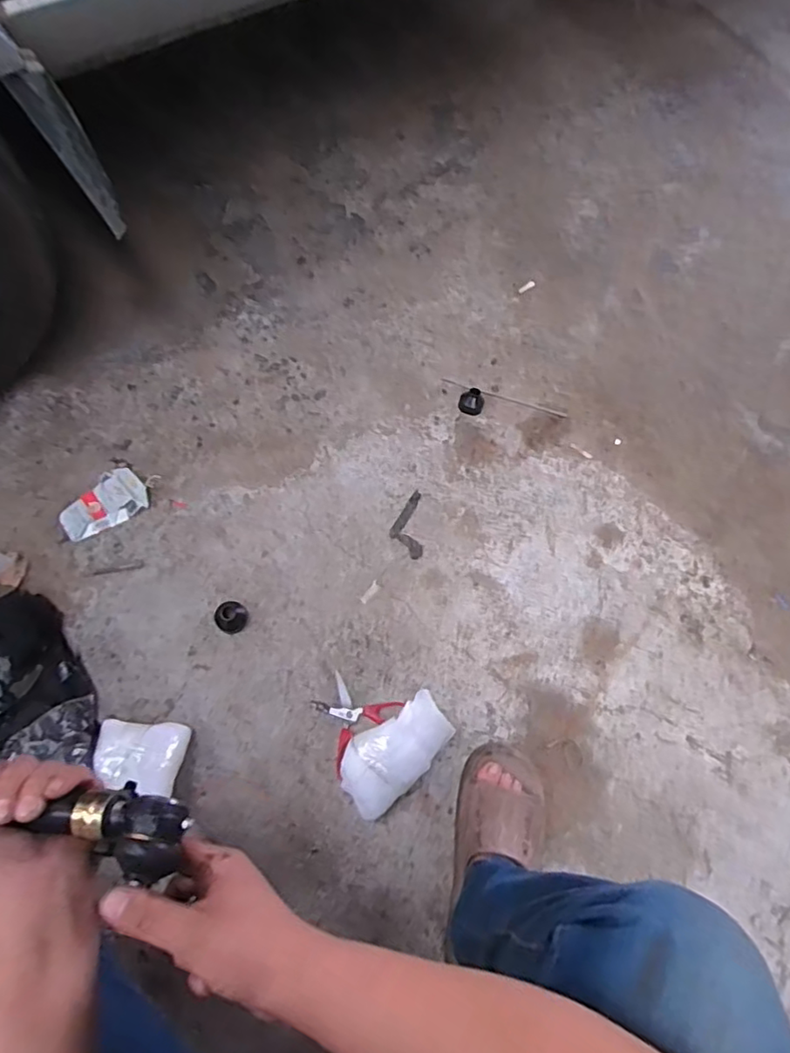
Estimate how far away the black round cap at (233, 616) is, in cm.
86.1
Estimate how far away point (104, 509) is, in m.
0.89
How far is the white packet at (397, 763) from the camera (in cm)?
78.7
